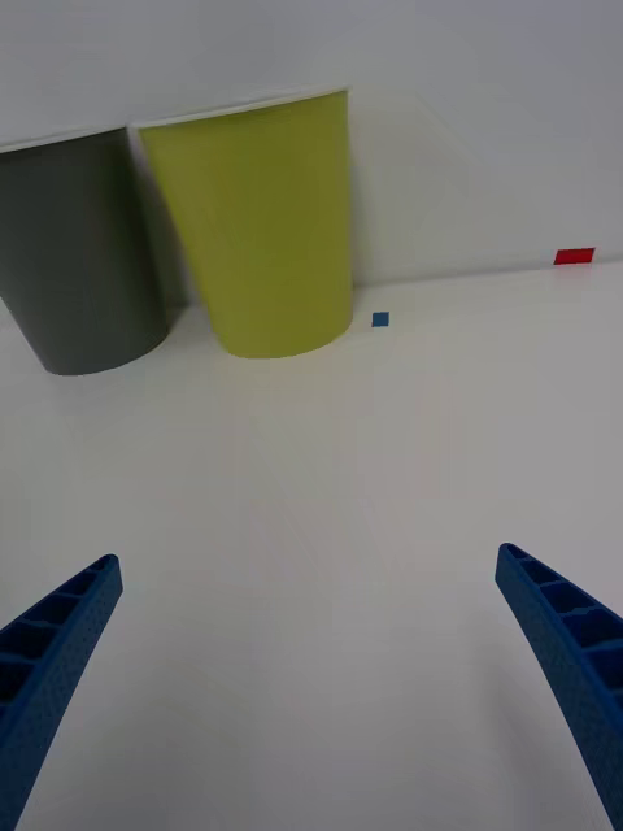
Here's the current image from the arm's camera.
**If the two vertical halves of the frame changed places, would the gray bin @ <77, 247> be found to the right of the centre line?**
yes

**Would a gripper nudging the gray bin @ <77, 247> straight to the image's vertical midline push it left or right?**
right

